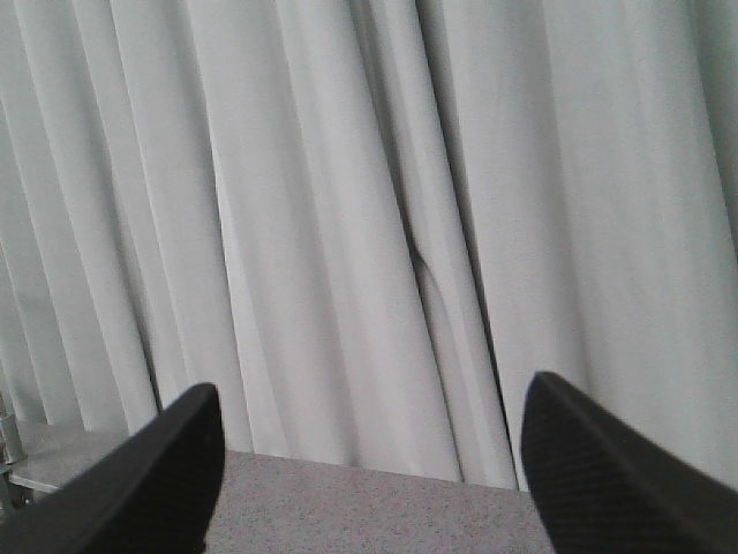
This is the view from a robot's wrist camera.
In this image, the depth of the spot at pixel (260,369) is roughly 87 cm.
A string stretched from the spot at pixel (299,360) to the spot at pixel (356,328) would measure 11 cm.
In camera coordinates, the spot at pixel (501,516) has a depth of 64 cm.
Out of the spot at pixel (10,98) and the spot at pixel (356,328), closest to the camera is the spot at pixel (356,328).
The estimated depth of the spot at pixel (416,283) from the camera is 72 cm.
